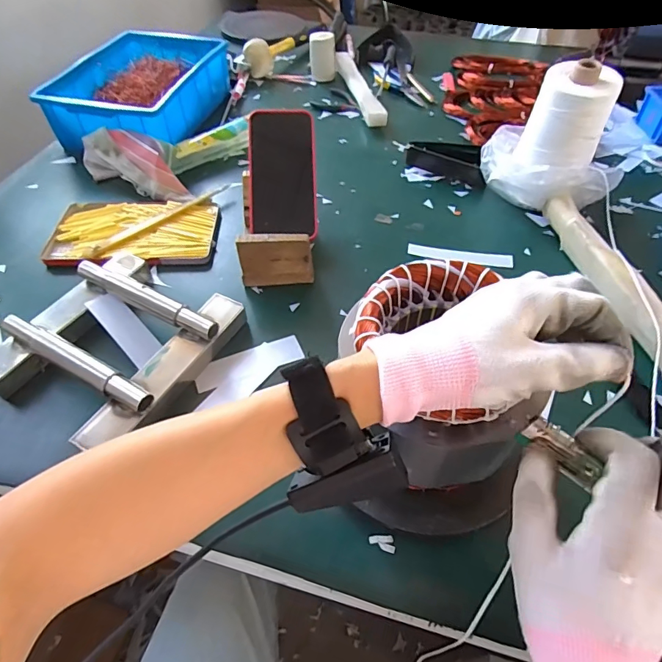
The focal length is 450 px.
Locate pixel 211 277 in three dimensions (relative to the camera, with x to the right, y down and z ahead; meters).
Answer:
(-0.143, -0.064, 0.540)

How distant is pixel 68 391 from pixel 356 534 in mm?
311

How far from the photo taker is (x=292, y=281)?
52.9 centimetres

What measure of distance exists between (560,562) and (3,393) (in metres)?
0.467

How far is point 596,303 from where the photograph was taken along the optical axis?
23.7 cm

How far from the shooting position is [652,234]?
58.8 centimetres

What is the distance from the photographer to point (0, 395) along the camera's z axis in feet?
1.375

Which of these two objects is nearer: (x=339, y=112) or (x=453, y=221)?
(x=453, y=221)

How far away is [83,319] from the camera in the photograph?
0.463m

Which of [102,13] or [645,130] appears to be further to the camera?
[102,13]

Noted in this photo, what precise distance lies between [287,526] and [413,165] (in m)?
0.550

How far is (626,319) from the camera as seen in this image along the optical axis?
474mm

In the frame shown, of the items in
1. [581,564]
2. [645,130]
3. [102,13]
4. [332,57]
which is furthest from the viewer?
[102,13]

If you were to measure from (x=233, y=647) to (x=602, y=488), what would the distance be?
0.424 meters

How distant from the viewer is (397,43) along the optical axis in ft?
3.148

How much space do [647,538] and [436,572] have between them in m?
0.178

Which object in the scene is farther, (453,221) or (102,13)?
(102,13)

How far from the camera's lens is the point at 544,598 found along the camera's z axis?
0.227 metres

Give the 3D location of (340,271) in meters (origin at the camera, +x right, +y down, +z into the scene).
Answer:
(0.011, -0.072, 0.547)

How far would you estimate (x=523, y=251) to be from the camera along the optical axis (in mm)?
567

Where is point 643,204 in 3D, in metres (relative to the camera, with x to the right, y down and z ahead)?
(0.432, -0.175, 0.623)

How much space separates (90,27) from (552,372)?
64.92 inches

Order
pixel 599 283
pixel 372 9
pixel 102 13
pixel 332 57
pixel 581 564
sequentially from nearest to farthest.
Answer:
1. pixel 581 564
2. pixel 599 283
3. pixel 332 57
4. pixel 102 13
5. pixel 372 9
